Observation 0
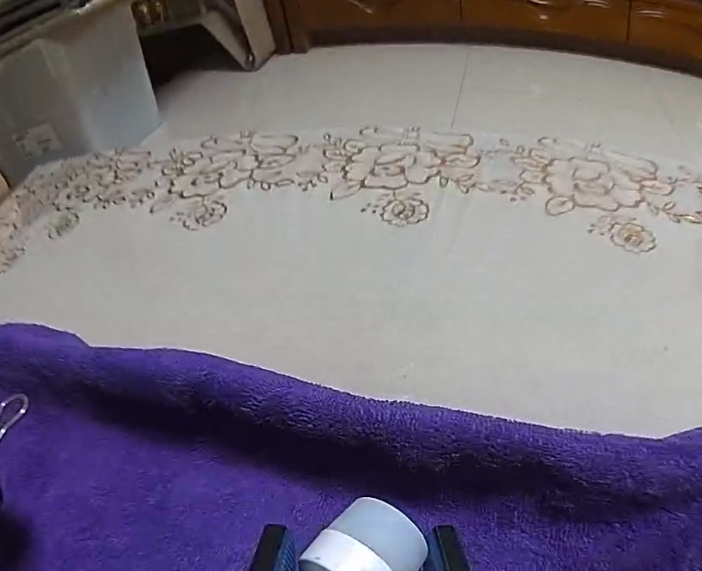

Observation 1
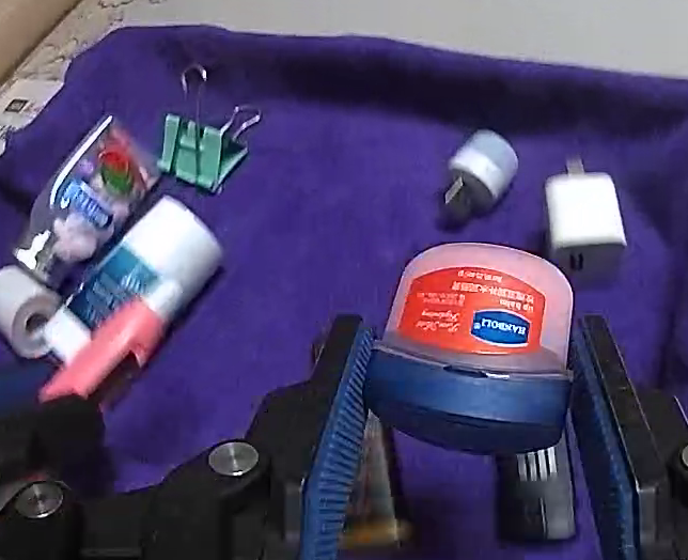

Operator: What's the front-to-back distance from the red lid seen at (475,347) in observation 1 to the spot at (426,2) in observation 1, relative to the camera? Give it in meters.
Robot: It's 0.242 meters farther away.
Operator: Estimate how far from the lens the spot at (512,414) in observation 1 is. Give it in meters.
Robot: It's about 0.102 meters away.
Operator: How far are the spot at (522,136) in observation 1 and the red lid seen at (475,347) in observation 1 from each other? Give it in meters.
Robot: Somewhere around 0.177 meters.
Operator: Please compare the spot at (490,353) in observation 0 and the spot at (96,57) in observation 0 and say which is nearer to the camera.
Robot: The nearer one is the spot at (490,353) in observation 0.
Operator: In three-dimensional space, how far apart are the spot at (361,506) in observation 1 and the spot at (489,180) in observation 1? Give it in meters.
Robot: ~0.124 meters
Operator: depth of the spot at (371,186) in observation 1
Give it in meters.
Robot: Somewhere near 0.270 meters.
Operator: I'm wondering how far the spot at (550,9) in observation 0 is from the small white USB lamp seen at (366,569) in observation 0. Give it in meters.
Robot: About 1.801 meters.
